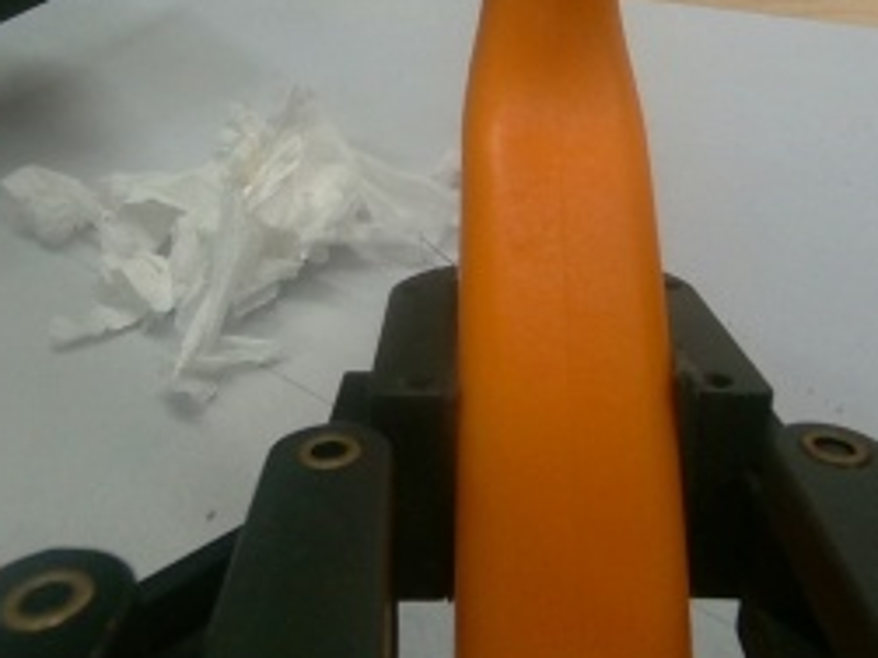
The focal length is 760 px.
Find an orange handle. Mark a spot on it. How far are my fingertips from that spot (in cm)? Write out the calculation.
Where the fingertips would meet: pixel (527, 330), depth ≈ 11.2 cm
Orange handle: pixel (575, 593), depth ≈ 6.9 cm
Ahead = object depth - fingertip depth = 6.9 - 11.2 = -4.3 cm
Right of the fingertips ≈ 0.1 cm
Down from the fingertips ≈ 2.1 cm
Total distance = √(ahead² + right² + down²) = √((-4.3)² + 0.1² + 2.1²) = 4.8 cm
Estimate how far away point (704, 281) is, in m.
0.25
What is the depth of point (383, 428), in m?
0.08
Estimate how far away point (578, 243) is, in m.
0.08
